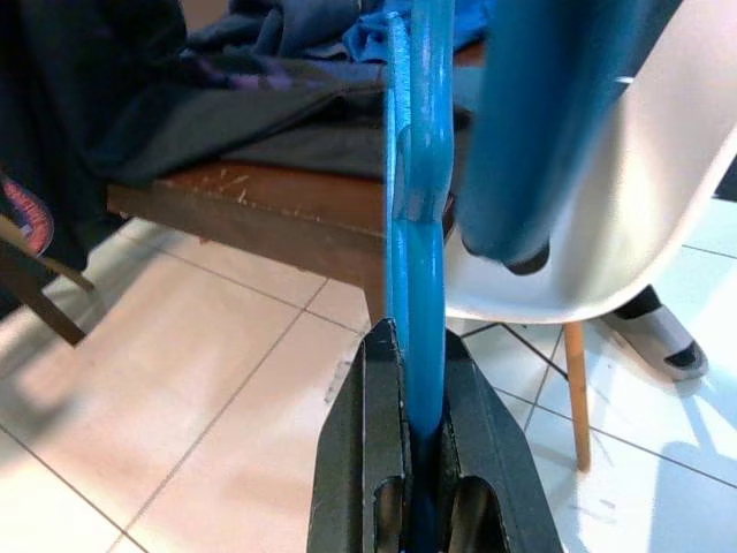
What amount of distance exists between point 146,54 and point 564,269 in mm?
539

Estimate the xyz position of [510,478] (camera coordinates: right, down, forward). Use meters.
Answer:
(0.020, 0.029, 0.065)

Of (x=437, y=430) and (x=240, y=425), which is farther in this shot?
(x=240, y=425)

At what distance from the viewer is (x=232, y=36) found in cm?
43.1

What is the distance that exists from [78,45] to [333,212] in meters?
0.222

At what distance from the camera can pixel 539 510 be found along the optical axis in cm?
6.2

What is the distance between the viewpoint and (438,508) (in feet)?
0.236

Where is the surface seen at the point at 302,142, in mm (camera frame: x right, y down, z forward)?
(-43, -87, 312)

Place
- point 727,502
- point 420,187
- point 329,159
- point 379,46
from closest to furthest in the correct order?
point 420,187 → point 329,159 → point 379,46 → point 727,502

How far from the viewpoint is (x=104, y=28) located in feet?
1.082

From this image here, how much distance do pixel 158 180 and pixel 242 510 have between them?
0.715 meters

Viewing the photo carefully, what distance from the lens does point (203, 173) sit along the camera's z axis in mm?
324

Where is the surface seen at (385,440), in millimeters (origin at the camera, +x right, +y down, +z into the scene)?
(3, 25, 69)

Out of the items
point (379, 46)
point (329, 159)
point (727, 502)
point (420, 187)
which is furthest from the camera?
point (727, 502)

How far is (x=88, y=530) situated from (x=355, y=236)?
932 millimetres

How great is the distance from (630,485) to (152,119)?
2.859ft

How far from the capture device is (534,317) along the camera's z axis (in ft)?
1.752

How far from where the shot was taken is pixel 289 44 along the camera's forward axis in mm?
410

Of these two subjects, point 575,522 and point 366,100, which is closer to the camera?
point 366,100

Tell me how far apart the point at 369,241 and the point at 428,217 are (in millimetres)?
189

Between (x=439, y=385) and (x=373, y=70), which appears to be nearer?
(x=439, y=385)

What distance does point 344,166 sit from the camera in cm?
29.1

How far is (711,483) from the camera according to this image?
0.753 m
